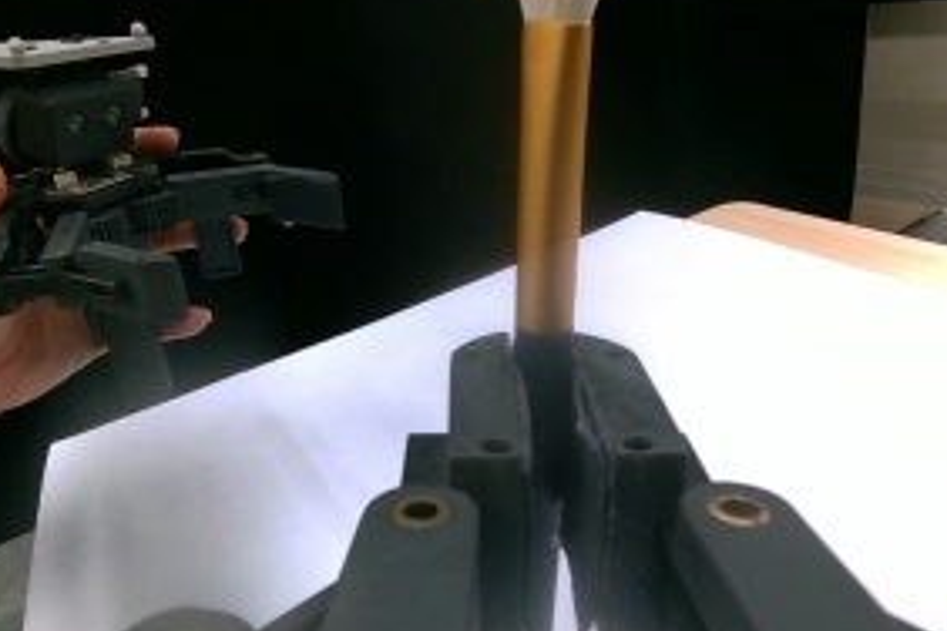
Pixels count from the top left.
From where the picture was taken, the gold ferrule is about 7.2 centimetres away.
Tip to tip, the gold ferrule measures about 3.2 centimetres.
